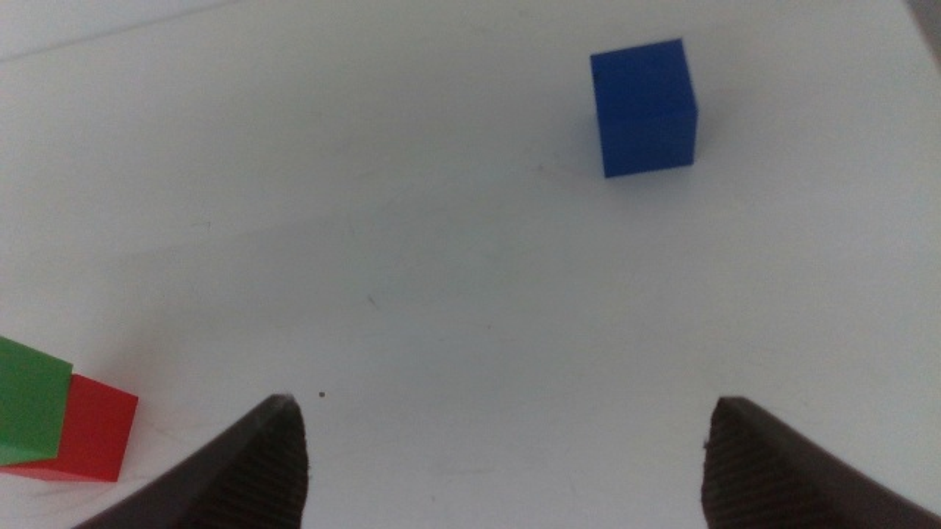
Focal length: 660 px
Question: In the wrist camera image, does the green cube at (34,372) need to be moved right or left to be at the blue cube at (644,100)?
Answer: Right

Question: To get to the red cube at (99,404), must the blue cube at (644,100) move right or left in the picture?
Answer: Left

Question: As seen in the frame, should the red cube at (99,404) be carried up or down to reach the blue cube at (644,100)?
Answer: Up

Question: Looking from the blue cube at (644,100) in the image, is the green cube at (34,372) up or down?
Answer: Down

